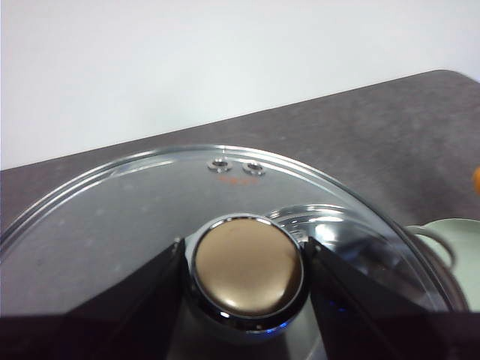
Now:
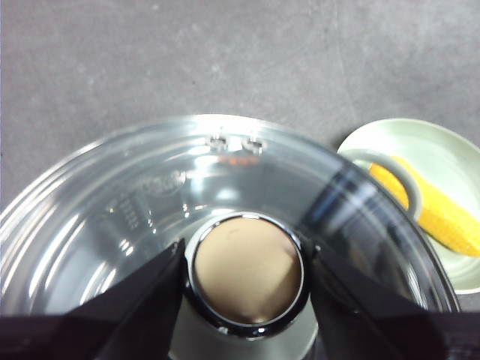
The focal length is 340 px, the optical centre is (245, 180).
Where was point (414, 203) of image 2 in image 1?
[455, 263]
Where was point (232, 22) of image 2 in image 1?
[334, 148]
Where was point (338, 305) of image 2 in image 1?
on the gripper
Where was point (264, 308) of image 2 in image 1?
moved
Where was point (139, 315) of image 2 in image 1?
on the gripper
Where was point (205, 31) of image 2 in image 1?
[315, 153]
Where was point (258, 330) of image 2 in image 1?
moved
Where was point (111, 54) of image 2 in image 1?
hidden
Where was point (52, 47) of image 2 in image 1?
hidden
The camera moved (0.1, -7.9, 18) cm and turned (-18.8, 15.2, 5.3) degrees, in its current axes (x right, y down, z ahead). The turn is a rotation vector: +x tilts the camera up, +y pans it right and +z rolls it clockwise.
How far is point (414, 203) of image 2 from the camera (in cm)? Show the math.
Same point in image 1: (455, 263)
Lens distortion: small
With the camera's turn undone = (455, 263) rotated by (18.8, -15.2, -5.3) degrees = (344, 133)
Shift in x = 344 − 414 = -70 px
Pixels from centre = 344 − 245 = 99 px
Depth = (focal length × move right − pixels from centre × move ahead) / shift = (340 × 0.1 − 99 × 18) / (-70) = (34 − 1782) / (-70) = -1748 / (-70) = 25.0 cm
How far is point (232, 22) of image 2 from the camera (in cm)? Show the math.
Same point in image 1: (334, 148)
Lens distortion: small
With the camera's turn undone = (334, 148) rotated by (18.8, -15.2, -5.3) degrees = (236, 25)
Shift in x = 236 − 232 = 4 px, too small to triangulate
Estimated depth ≈ 49.7 cm
